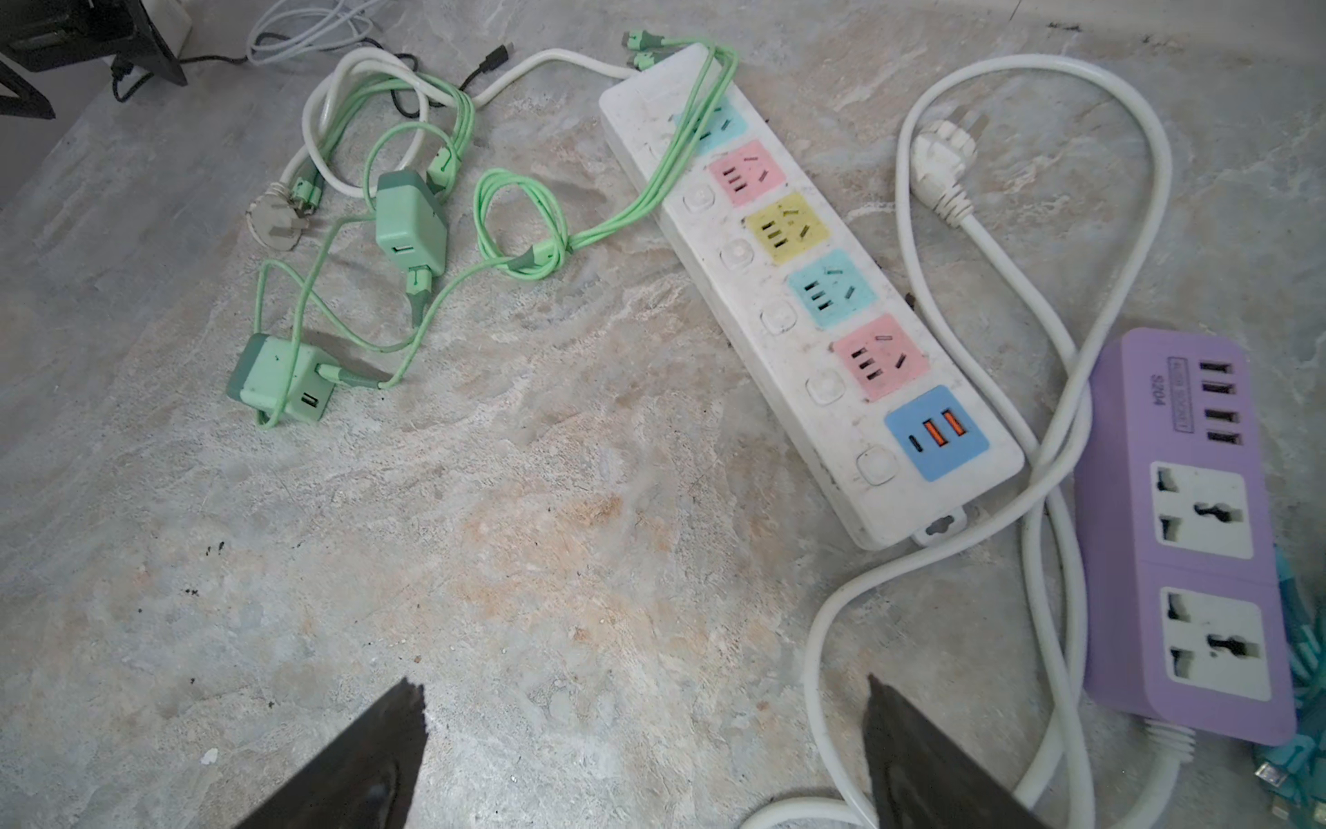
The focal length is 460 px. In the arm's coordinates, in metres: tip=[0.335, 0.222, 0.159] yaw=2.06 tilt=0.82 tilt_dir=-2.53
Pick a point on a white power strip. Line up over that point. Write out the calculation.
White power strip: at (810, 301)
Spot straight below the gripper: (672, 663)
Offset right in the image ≈ 0.079 m
Offset up in the image ≈ 0.163 m
Image right, in the arm's axes = (cos(yaw), sin(yaw)) = (cos(2.06), sin(2.06)) = (-0.470, 0.883)
Image up, in the arm's axes = (-sin(yaw), cos(yaw)) = (-0.883, -0.470)
Move = offset right * image right + offset up * image up = 0.079 * (-0.470, 0.883) + 0.163 * (-0.883, -0.470) = (-0.181, -0.007) m
Target = tip + move = (0.335, 0.222) + (-0.181, -0.007) = (0.154, 0.215) m
Length of the move = sqrt((-0.181)^2 + (-0.007)^2) = 0.181 m
Lined up to begin with (within 0.02 m)? 0.181 >= 0.02, so no
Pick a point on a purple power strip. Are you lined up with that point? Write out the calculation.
Purple power strip: at (1192, 530)
Spot straight below the gripper: (672, 663)
Offset right in the image ≈ 0.220 m
Offset up in the image ≈ 0.049 m
Image right, in the arm's axes = (cos(yaw), sin(yaw)) = (cos(2.06), sin(2.06)) = (-0.470, 0.883)
Image up, in the arm's axes = (-sin(yaw), cos(yaw)) = (-0.883, -0.470)
Move = offset right * image right + offset up * image up = 0.220 * (-0.470, 0.883) + 0.049 * (-0.883, -0.470) = (-0.147, 0.171) m
Target = tip + move = (0.335, 0.222) + (-0.147, 0.171) = (0.188, 0.393) m
Length of the move = sqrt((-0.147)^2 + 0.171^2) = 0.225 m
Lined up (within 0.02 m)? 0.225 >= 0.02, so no
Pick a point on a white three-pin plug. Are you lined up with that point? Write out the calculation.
White three-pin plug: at (943, 161)
Spot straight below the gripper: (672, 663)
Offset right in the image ≈ 0.163 m
Offset up in the image ≈ 0.246 m
Image right, in the arm's axes = (cos(yaw), sin(yaw)) = (cos(2.06), sin(2.06)) = (-0.470, 0.883)
Image up, in the arm's axes = (-sin(yaw), cos(yaw)) = (-0.883, -0.470)
Move = offset right * image right + offset up * image up = 0.163 * (-0.470, 0.883) + 0.246 * (-0.883, -0.470) = (-0.294, 0.028) m
Target = tip + move = (0.335, 0.222) + (-0.294, 0.028) = (0.041, 0.250) m
Length of the move = sqrt((-0.294)^2 + 0.028^2) = 0.295 m
Lined up (within 0.02 m)? 0.295 >= 0.02, so no
